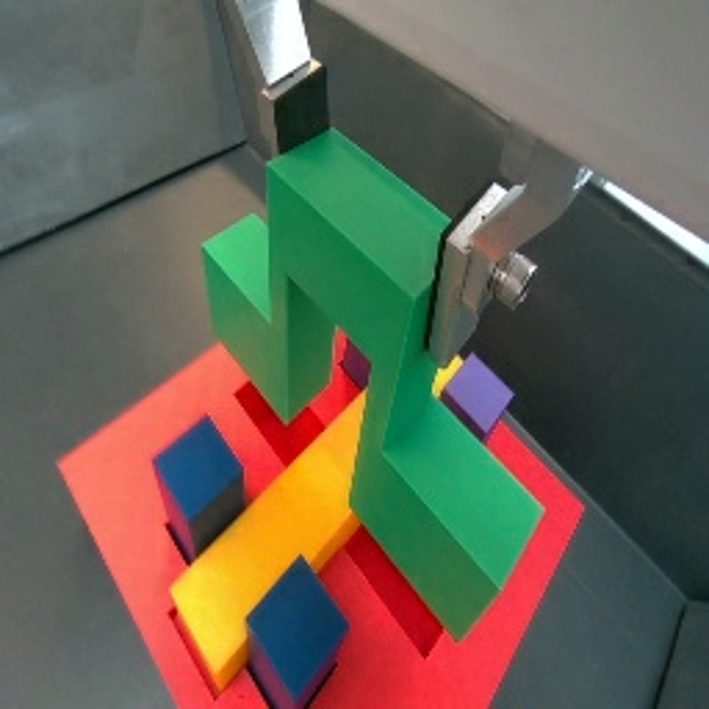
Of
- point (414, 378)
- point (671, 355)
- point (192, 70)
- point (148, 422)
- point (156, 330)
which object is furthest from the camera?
point (192, 70)

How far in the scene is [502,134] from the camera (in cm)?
32.9

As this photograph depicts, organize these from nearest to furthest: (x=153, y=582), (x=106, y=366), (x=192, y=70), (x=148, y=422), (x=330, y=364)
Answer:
(x=330, y=364)
(x=153, y=582)
(x=148, y=422)
(x=106, y=366)
(x=192, y=70)

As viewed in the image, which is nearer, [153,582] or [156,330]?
[153,582]

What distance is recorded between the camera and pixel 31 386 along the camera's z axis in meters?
0.32

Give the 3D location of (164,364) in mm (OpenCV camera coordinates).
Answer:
(-149, 6, 352)

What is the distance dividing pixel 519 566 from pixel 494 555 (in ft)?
0.47

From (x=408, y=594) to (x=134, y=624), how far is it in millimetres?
170

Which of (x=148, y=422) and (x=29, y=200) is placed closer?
(x=148, y=422)

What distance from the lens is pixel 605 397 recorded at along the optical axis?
0.33 m

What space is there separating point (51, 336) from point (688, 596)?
515 mm

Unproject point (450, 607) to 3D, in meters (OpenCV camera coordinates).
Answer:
(0.036, 0.067, 0.152)

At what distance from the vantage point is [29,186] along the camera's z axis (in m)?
0.39

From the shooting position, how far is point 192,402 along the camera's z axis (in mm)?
276

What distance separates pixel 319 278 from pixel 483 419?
0.14 metres

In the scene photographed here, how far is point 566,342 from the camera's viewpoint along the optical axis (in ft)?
1.10

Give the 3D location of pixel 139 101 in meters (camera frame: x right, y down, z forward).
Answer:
(-0.215, -0.197, 0.446)

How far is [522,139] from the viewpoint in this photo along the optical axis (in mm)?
90

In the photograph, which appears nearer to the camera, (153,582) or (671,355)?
(153,582)

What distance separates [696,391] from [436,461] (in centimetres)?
24.5

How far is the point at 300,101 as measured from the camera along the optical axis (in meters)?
0.13

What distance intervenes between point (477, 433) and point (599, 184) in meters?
0.17

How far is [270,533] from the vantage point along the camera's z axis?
21.5 centimetres
